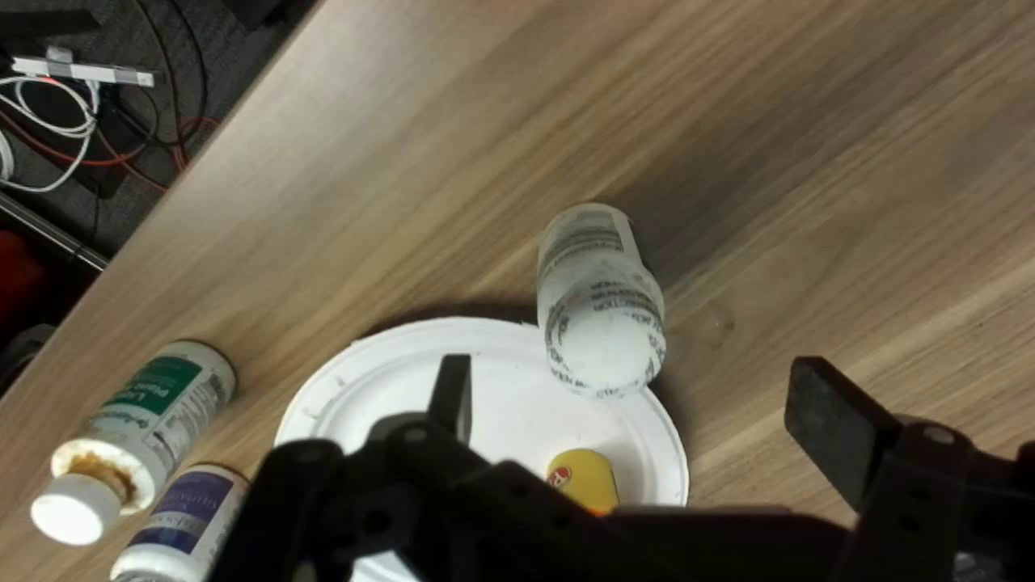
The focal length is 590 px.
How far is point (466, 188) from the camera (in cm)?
25.8
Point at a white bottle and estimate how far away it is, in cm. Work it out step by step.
Location: (602, 307)
Edge pixels: (536, 317), (657, 283)
Size in the image = sqrt((657 - 536)^2 + (317 - 283)^2) = 126 px
Real size ≈ 4.4 cm
Distance from the camera = focal length * real size / size in the image = 590 * 4.4 / 126 = 20.6 cm
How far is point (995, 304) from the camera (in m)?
0.275
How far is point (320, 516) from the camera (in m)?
0.093
